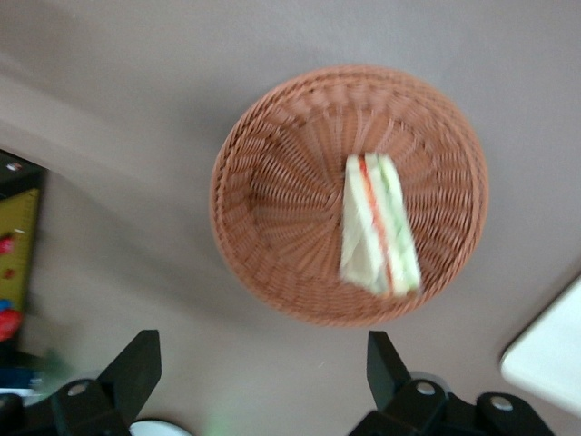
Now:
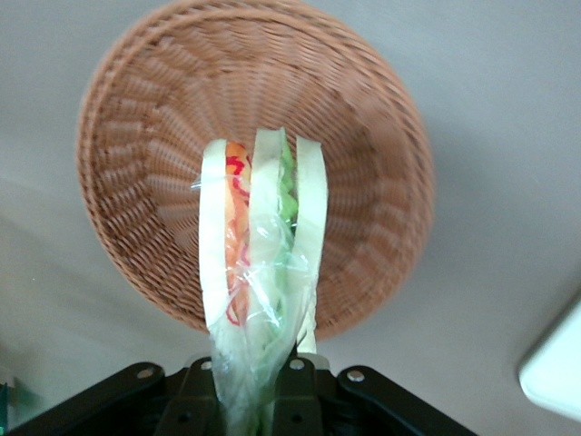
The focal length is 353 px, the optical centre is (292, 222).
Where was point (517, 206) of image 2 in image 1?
[522, 238]
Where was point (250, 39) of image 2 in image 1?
[376, 99]
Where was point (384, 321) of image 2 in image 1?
[412, 313]
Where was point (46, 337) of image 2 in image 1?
[99, 310]
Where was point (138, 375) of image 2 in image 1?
on the gripper
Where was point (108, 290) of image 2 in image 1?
[179, 272]
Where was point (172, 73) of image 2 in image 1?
[305, 109]
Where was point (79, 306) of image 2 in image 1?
[144, 284]
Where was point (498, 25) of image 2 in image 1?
[534, 119]
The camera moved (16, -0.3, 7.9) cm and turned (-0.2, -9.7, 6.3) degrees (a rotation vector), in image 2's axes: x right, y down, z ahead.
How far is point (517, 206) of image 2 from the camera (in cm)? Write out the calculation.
Same point in image 1: (522, 238)
Lens distortion: small
Without the rotation = (522, 238) rotated by (0.2, 9.7, -6.3) degrees = (619, 206)
Disparity in x = 619 - 517 = 102 px
Pixels from centre = 619 - 292 = 327 px
Depth = (focal length * move right - pixels from centre * move ahead) / disparity = (353 * 16 - 327 * 7.9) / 102 = (5648 - 2583.3) / 102 = 3064.7 / 102 = 30.0 cm
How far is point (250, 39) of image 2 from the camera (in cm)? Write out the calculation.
Same point in image 1: (376, 99)
Lens distortion: small
Without the rotation = (376, 99) rotated by (0.2, 9.7, -6.3) degrees = (427, 79)
Disparity in x = 427 - 250 = 177 px
Pixels from centre = 427 - 292 = 135 px
Depth = (focal length * move right - pixels from centre * move ahead) / disparity = (353 * 16 - 135 * 7.9) / 177 = (5648 - 1066.5) / 177 = 4581.5 / 177 = 25.9 cm
